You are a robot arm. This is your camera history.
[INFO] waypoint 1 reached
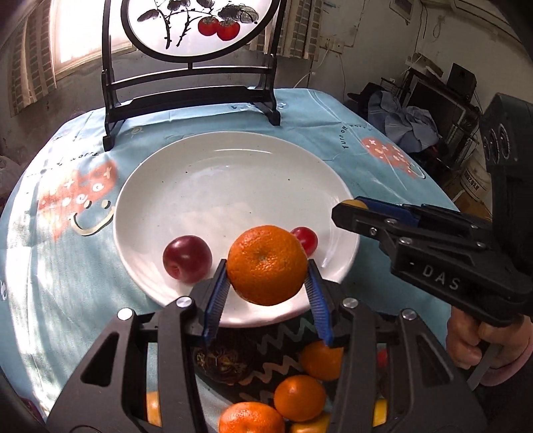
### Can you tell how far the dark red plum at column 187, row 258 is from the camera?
14.0 centimetres.

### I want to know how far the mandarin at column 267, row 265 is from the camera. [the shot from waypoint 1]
9.8 centimetres.

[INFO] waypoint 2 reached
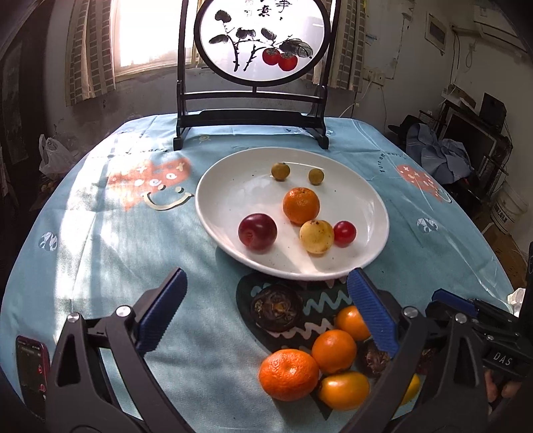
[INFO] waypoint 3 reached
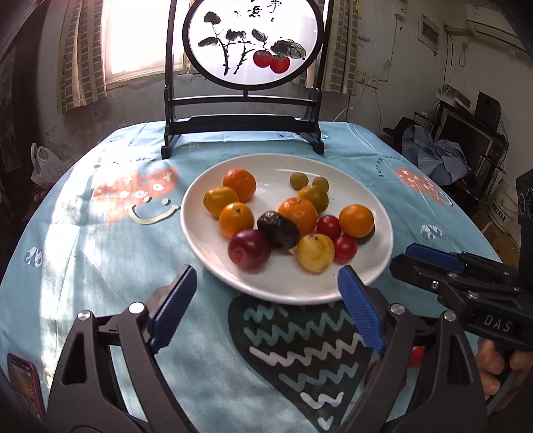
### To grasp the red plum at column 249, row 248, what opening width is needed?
3.9 centimetres.

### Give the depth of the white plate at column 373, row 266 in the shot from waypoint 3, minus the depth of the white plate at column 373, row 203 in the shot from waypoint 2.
-8.9 centimetres.

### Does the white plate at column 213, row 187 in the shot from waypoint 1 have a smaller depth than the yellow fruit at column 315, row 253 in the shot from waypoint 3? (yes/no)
No.

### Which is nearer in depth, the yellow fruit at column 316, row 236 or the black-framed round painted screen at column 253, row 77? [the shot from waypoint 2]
The yellow fruit.

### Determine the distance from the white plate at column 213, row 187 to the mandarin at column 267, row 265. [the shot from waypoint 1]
16.8 centimetres.

